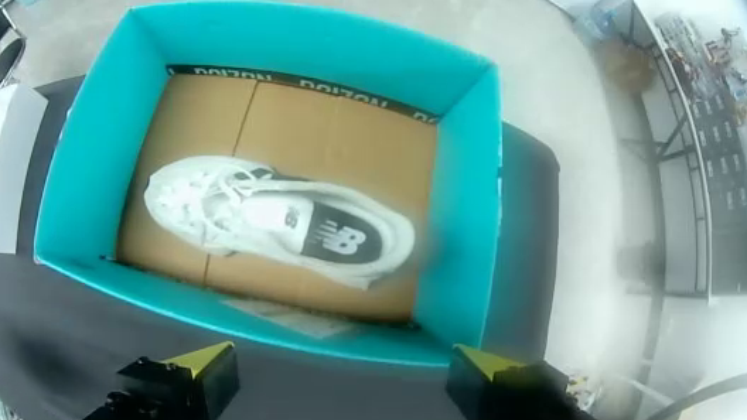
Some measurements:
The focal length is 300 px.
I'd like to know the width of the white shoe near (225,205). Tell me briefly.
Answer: About 7.2 centimetres, judging by the image.
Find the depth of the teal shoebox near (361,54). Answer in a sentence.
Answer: I'd say 27.2 centimetres.
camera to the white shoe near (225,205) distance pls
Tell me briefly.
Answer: Somewhere near 25.6 centimetres.
